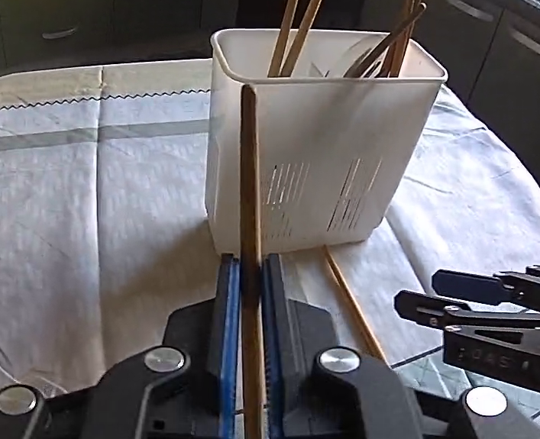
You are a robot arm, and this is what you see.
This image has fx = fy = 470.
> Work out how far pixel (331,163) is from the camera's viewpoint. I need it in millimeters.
About 298 mm
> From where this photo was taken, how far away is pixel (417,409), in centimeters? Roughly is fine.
About 7 cm
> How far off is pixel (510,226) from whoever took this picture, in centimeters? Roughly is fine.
About 43 cm
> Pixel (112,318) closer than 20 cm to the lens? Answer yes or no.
No
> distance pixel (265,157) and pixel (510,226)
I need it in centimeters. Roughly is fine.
About 29 cm
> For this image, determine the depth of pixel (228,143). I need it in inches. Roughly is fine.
About 11 in
